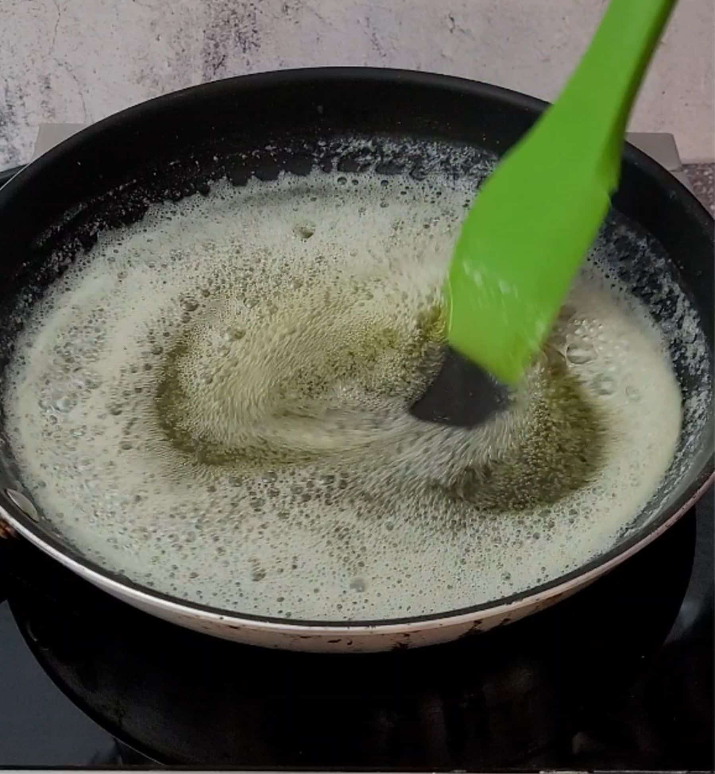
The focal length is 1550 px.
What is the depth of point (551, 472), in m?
0.53
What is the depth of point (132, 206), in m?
0.59
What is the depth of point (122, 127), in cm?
57.0
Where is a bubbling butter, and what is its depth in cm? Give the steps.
Pixel: (311, 418)
Edges: (9, 372), (669, 451)
Apparent span = sqrt((669 - 9)^2 + (451 - 372)^2) = 665 px
Real span ≈ 23.5 cm
Distance = focal length * real span / apparent span = 1550 * 23.5 / 665 = 54.8 cm
